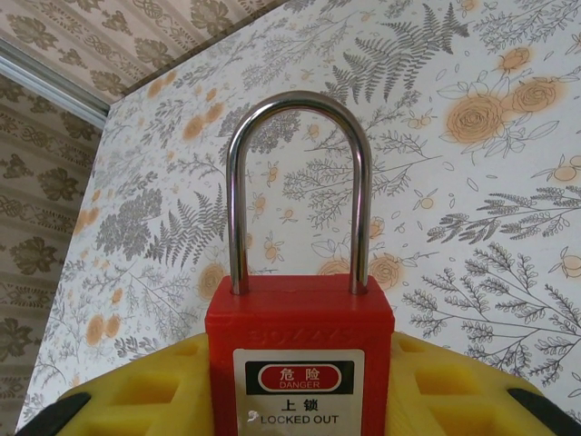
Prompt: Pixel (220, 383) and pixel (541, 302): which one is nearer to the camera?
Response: Pixel (220, 383)

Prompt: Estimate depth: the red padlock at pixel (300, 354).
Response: 7.4 cm

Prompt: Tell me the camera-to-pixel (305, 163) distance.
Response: 36.3 cm

